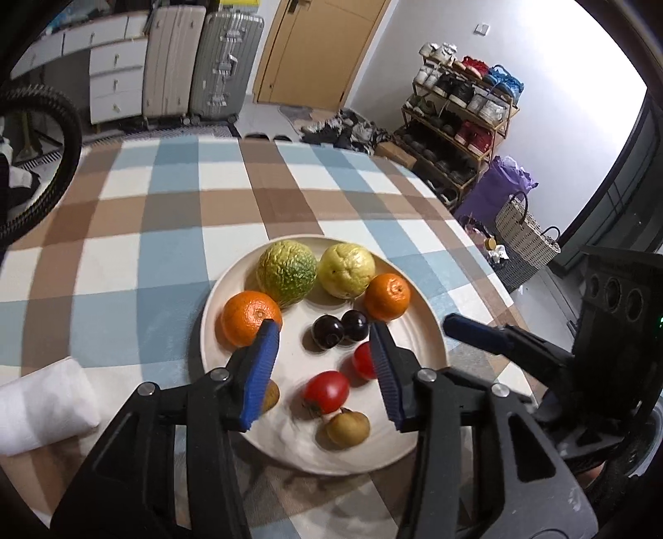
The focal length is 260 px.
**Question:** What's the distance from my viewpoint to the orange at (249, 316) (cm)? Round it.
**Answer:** Roughly 15 cm.

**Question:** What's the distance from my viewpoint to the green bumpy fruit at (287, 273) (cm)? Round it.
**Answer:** Roughly 17 cm.

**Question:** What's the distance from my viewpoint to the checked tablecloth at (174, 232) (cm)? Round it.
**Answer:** Roughly 21 cm.

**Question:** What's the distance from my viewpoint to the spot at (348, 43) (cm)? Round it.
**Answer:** Roughly 162 cm.

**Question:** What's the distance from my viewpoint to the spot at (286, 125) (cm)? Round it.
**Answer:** Roughly 161 cm.

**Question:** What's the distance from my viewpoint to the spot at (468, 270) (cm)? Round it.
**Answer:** Roughly 34 cm.

